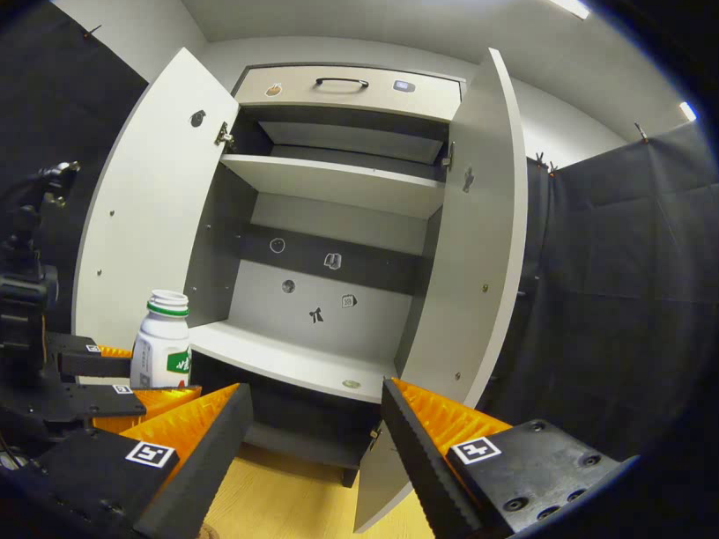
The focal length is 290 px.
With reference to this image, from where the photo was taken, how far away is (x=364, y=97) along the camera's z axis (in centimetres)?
47.8

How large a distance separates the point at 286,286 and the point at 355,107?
20.67 inches

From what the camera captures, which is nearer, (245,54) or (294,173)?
(294,173)

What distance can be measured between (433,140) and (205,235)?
579 millimetres

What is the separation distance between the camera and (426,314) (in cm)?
44.1

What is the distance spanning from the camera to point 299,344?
68.5 centimetres

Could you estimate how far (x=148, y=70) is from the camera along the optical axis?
79.9cm

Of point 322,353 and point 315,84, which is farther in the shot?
point 322,353

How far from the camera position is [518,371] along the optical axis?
1.076 metres

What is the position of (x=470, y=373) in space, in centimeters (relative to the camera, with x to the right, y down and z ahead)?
(10.7, 10.9, 23.3)

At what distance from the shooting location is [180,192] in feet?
1.334

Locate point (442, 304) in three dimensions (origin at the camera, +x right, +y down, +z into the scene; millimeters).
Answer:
(116, 54, 373)

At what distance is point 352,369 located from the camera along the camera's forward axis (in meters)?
0.601

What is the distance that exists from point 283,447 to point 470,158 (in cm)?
73.2

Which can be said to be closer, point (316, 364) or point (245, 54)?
point (316, 364)

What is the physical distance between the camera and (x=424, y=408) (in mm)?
113

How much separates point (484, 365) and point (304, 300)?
56.6cm
